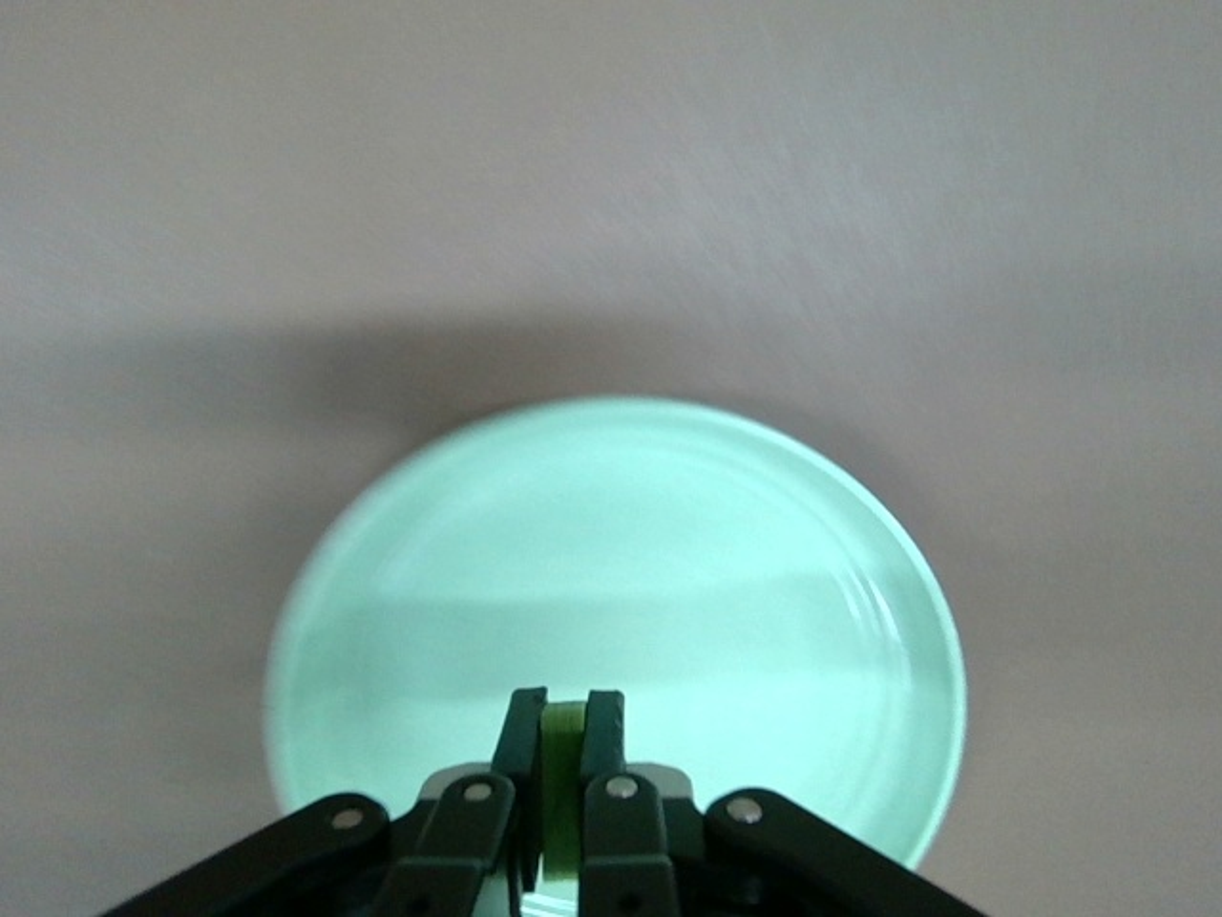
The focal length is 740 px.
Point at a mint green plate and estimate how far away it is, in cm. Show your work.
Location: (663, 553)
Endpoints: (295, 588), (959, 648)
Apparent size = sqrt((959 - 295)^2 + (648 - 588)^2) = 667 px
True size ≈ 18.5 cm
Distance from the camera = focal length * true size / apparent size = 740 * 18.5 / 667 = 20.5 cm
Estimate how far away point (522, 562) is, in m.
0.217
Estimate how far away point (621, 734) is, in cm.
13.8
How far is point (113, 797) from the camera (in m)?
0.238
